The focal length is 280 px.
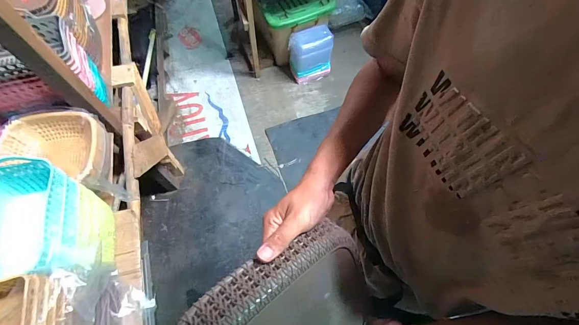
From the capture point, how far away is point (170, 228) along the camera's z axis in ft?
4.530

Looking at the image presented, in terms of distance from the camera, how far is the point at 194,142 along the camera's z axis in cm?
157.3

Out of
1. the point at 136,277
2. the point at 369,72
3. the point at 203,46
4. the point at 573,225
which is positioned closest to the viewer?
the point at 573,225

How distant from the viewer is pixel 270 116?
5.375ft

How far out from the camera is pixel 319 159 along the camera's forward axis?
38.3 centimetres

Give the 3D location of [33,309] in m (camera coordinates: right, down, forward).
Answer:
(-0.408, 0.236, 0.454)

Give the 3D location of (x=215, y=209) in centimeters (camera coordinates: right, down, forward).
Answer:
(-37.2, 23.5, 143.3)

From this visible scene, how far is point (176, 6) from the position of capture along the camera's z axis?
192.6cm

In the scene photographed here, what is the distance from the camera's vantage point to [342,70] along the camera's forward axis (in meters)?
1.789

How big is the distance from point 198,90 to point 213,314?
5.263 ft

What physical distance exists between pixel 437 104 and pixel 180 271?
135.1 centimetres

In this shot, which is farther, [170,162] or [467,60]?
[170,162]

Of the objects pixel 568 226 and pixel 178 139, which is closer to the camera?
pixel 568 226

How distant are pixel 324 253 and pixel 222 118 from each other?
4.618 ft

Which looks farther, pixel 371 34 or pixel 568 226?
pixel 371 34

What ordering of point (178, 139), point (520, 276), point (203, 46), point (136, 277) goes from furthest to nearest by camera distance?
1. point (203, 46)
2. point (178, 139)
3. point (136, 277)
4. point (520, 276)

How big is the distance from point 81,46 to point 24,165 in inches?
17.20

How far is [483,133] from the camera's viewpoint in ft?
0.802

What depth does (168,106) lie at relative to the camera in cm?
160.1

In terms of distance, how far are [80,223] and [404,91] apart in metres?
0.703

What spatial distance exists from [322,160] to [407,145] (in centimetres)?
10.8

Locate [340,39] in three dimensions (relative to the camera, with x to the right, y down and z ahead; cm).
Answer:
(32.8, -78.8, 181.9)

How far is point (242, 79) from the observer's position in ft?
5.656
